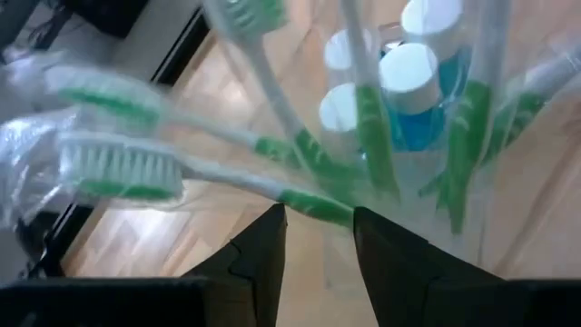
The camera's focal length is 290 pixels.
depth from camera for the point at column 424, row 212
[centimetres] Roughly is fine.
Roughly 17 centimetres.
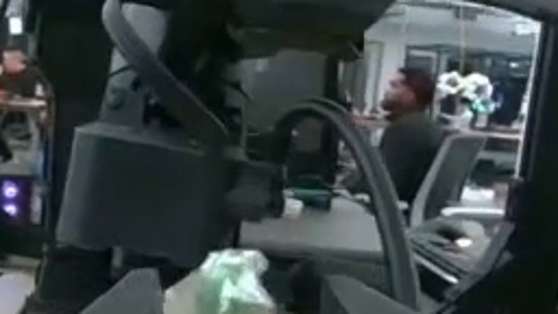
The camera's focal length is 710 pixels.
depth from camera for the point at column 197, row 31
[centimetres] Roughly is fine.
Roughly 23 centimetres.
